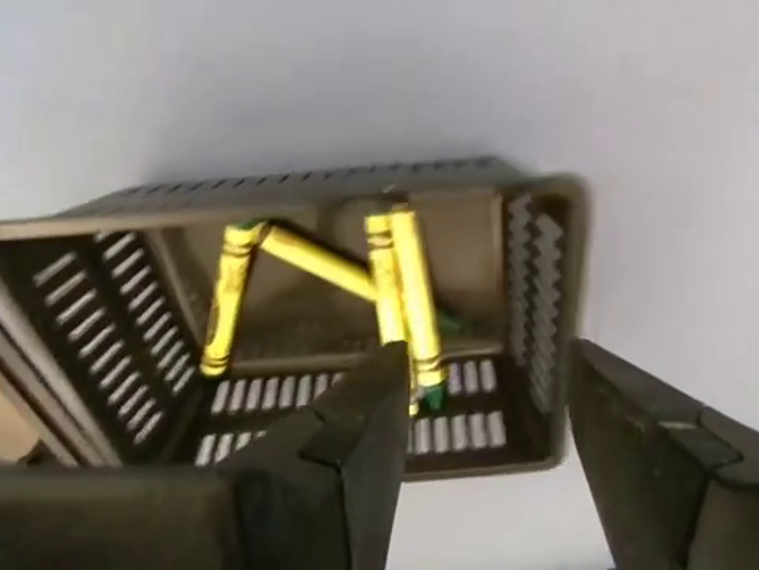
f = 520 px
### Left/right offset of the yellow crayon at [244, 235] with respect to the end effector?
Left: 75 millimeters.

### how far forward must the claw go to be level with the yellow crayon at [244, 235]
68 millimeters.

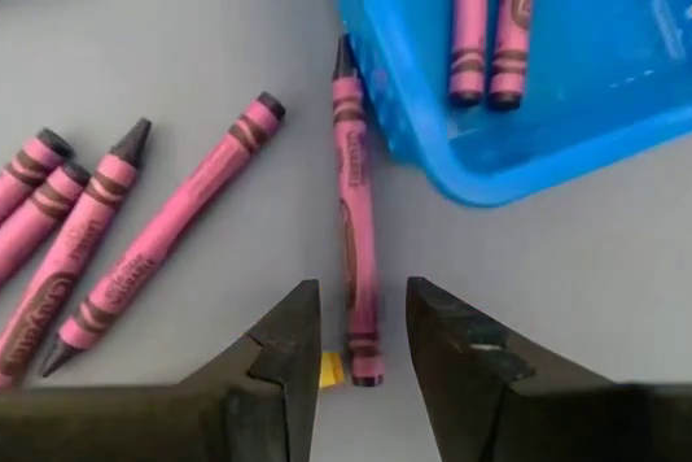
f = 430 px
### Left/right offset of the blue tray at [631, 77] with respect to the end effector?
Right: 78 millimeters.

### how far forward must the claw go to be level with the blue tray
31 millimeters.

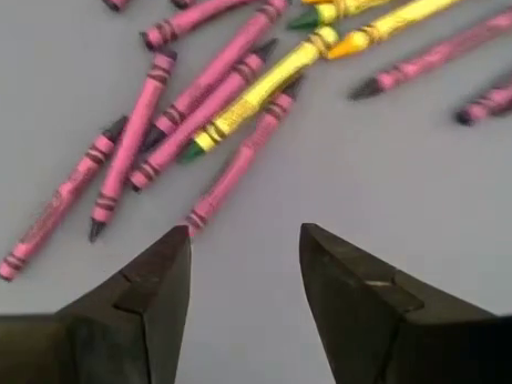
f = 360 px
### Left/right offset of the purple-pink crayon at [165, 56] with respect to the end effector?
Left: 29 millimeters.

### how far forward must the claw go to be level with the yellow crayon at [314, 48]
74 millimeters.

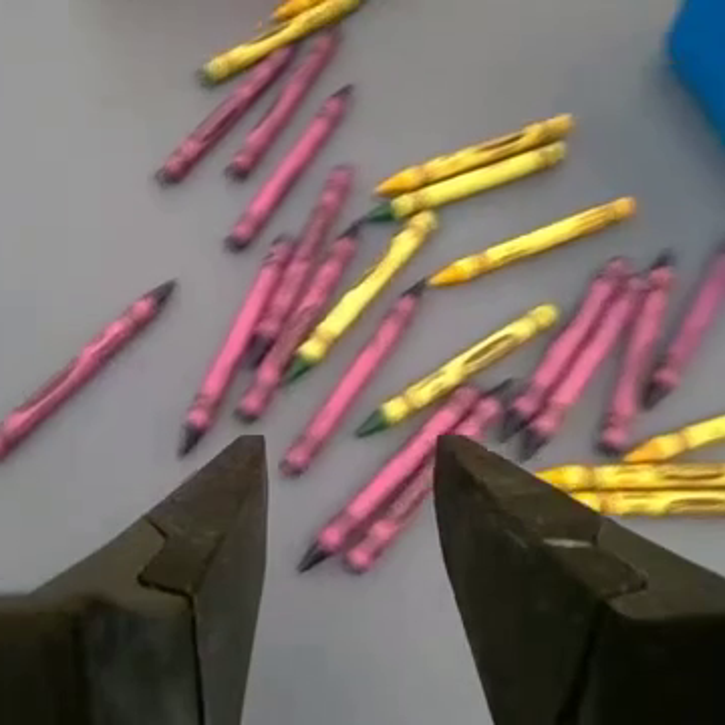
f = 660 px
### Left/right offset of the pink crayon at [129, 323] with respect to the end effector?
Left: 69 millimeters.

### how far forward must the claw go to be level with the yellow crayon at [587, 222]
174 millimeters.

